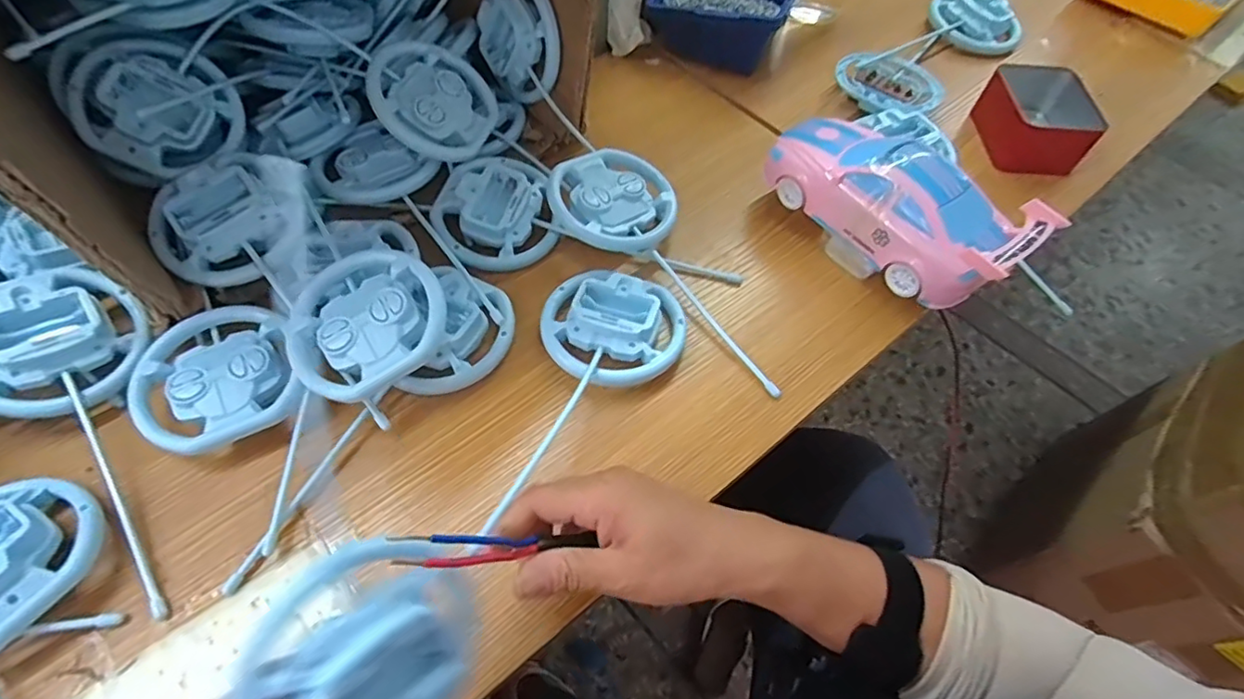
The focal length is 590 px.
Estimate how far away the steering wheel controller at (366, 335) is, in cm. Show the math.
Edges: (286, 326), (445, 326)
Actual size ≈ 10.6 cm
Size in the image = 445 − 286 = 159 px
Distance = focal length × actual size ÷ size in the image = 590 × 10.6 ÷ 159 = 39.3 cm
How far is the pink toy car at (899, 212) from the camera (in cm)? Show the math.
Edges: (797, 123), (1064, 314)
Actual size ≈ 25.1 cm
Size in the image = √((1064 − 797)² + (314 − 123)²) = 328 px
Distance = focal length × actual size ÷ size in the image = 590 × 25.1 ÷ 328 = 45.1 cm
